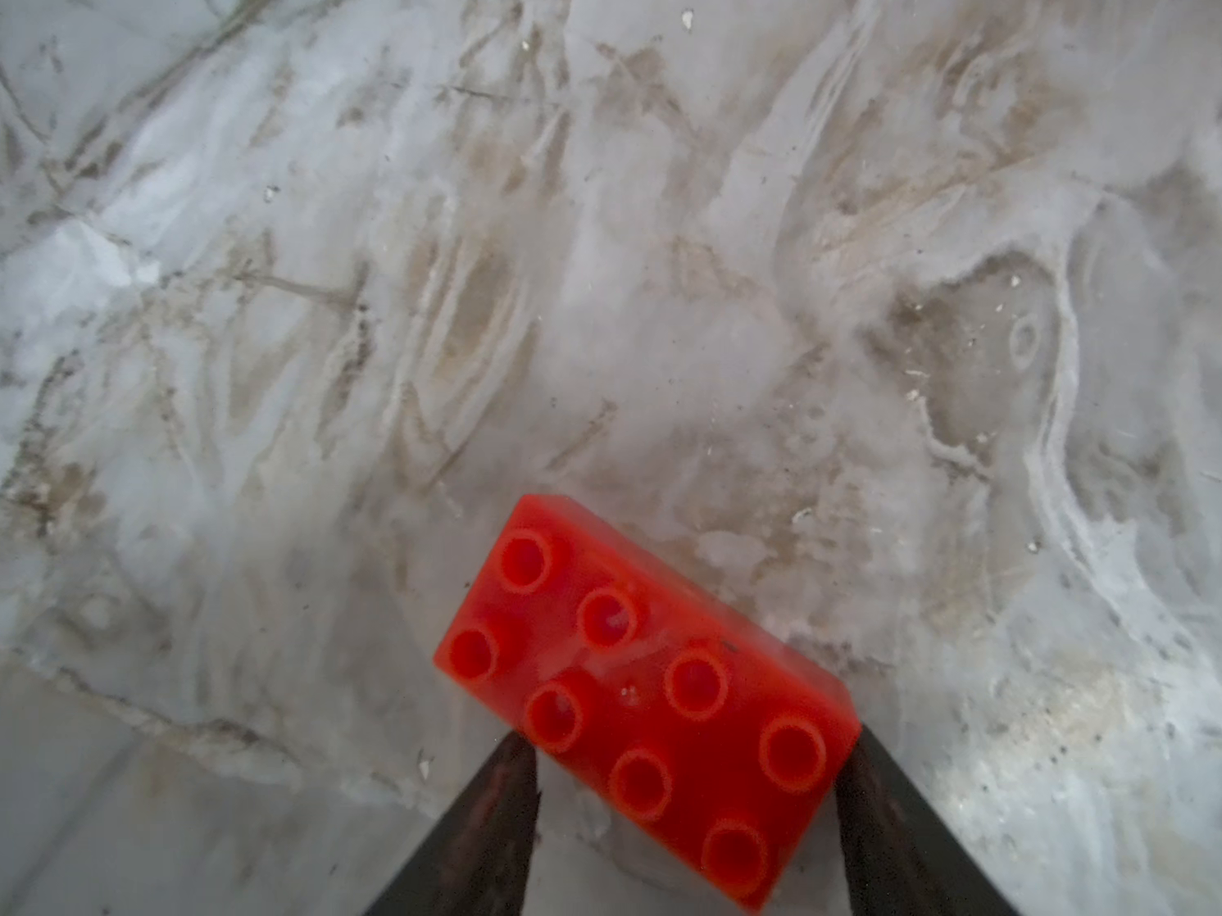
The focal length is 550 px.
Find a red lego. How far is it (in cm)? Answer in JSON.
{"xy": [702, 726], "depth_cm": 8.1}
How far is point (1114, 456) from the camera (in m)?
0.096
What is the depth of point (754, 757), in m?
0.080
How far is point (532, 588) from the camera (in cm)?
8.5
